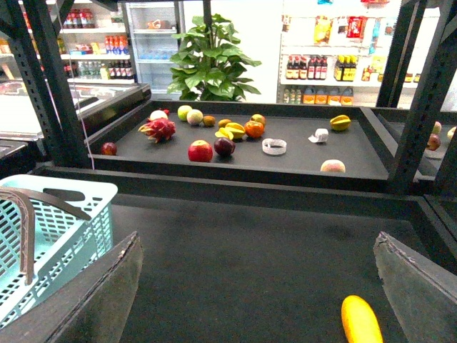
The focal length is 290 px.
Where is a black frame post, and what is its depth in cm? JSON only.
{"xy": [440, 67], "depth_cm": 59.8}
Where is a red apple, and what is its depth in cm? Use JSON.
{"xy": [201, 149], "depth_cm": 106.6}
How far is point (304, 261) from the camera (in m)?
0.658
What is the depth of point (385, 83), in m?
1.649
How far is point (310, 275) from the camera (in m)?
0.625
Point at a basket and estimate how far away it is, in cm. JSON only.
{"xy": [70, 242], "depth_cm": 49.1}
